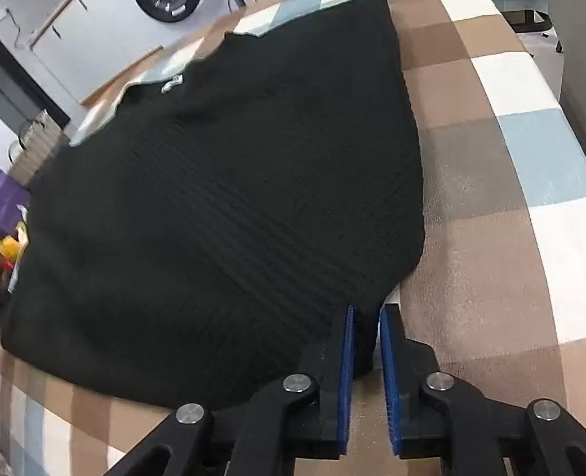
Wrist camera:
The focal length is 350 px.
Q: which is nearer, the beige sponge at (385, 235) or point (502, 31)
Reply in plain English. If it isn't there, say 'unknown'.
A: unknown
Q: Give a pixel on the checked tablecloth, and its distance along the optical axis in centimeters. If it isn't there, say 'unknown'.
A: (517, 192), 14.6 centimetres
